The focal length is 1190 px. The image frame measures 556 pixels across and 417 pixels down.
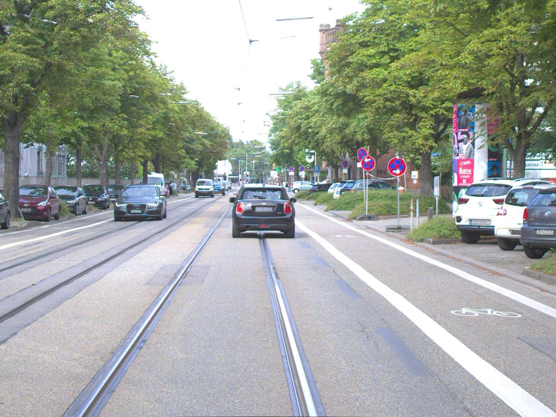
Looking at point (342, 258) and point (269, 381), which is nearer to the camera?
point (269, 381)

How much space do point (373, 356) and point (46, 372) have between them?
294 cm

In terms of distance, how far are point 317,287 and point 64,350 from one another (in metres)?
6.96

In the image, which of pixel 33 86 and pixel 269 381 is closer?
pixel 269 381

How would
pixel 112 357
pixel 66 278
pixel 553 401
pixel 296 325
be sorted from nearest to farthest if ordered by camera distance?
1. pixel 553 401
2. pixel 112 357
3. pixel 296 325
4. pixel 66 278

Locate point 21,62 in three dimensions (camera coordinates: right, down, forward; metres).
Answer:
(-8.79, -4.96, 40.68)

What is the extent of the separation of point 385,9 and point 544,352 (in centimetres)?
4196

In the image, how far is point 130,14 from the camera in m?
41.8

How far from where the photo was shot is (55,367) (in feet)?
31.5

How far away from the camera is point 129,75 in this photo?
212ft

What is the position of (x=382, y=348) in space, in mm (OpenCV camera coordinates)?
(955, 1268, 10920)

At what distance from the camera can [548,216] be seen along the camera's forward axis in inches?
910

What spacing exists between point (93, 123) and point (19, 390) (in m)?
54.4

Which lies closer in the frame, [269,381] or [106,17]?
[269,381]

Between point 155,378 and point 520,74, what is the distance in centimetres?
2543

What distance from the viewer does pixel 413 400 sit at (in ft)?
27.4

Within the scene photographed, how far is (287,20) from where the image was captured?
53.0 metres

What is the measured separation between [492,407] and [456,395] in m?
0.50

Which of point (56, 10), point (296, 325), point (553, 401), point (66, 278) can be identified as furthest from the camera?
point (56, 10)

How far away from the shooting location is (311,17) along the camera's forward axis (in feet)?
173

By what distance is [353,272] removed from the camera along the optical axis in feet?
65.3

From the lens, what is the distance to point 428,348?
11001 mm

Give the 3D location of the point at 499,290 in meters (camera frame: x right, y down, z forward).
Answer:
(3.24, 1.19, 17.44)
